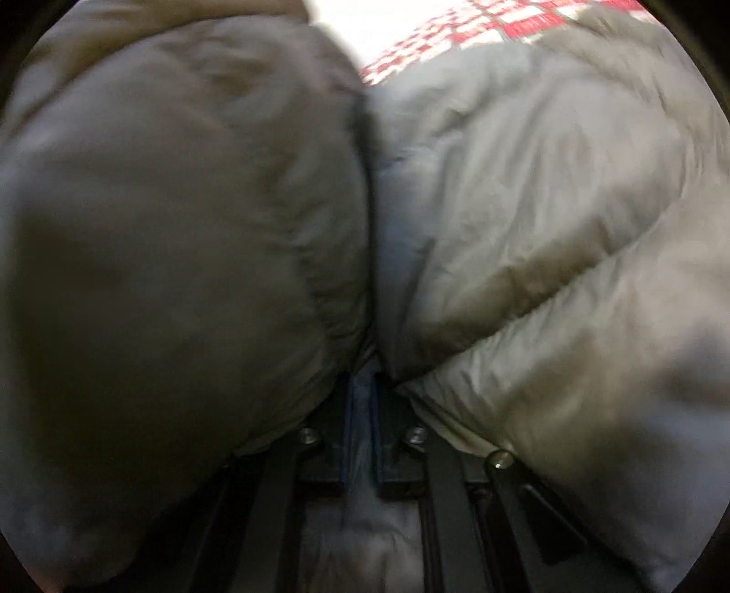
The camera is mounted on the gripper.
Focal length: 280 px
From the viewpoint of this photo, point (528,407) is 0.054 metres away.
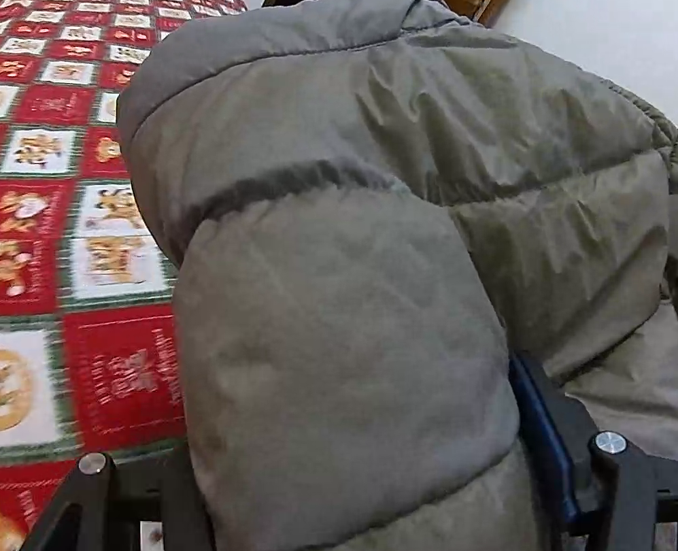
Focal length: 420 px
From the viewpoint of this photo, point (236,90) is 0.111 metres away.
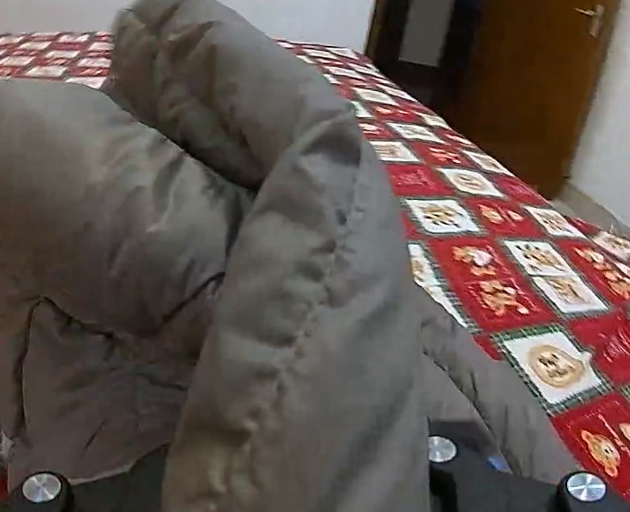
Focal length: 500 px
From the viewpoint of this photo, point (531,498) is 0.071 metres away.
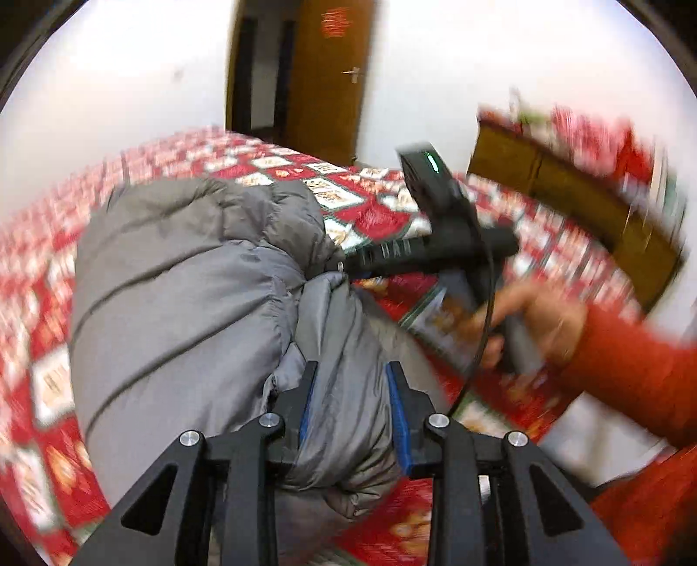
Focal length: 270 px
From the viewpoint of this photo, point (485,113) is 0.779 metres away.
